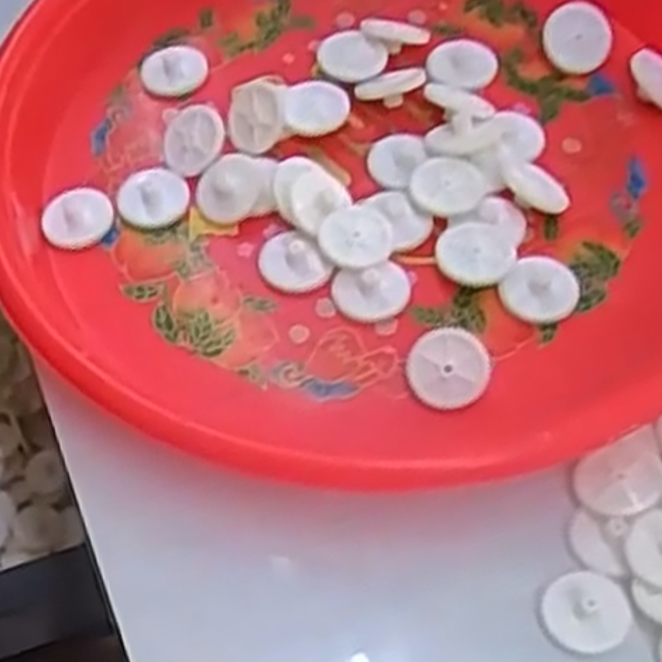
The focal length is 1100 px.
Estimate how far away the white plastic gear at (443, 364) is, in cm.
29.9
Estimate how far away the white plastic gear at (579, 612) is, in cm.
26.8
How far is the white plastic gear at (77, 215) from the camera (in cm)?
34.0
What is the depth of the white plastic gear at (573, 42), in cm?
35.6
